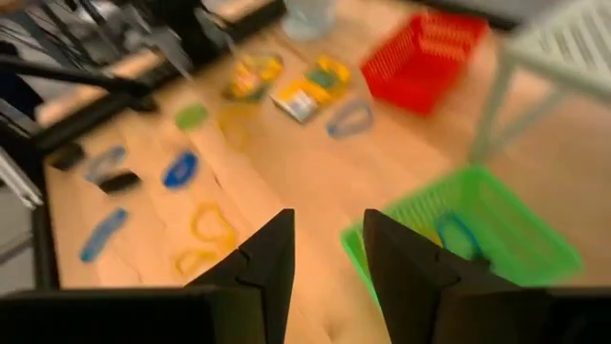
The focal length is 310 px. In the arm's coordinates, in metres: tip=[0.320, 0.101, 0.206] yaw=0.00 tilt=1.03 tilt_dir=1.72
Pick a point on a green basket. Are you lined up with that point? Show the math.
Green basket: pixel (531, 254)
Going straight down, the gripper lands at: (377, 335)
Offset right in the image ≈ 0.143 m
Offset up in the image ≈ 0.054 m
Image right, in the arm's axes = (cos(yaw), sin(yaw)) = (cos(0.00), sin(0.00)) = (1.000, 0.000)
Image up, in the arm's axes = (-sin(yaw), cos(yaw)) = (0.000, 1.000)
Move = offset right * image right + offset up * image up = 0.143 * (1.000, 0.000) + 0.054 * (0.000, 1.000) = (0.143, 0.054) m
Target = tip + move = (0.320, 0.101) + (0.143, 0.054) = (0.463, 0.155) m
Length of the move = sqrt(0.143^2 + 0.054^2) = 0.153 m
Lined up (within 0.02 m)? 0.153 >= 0.02, so no
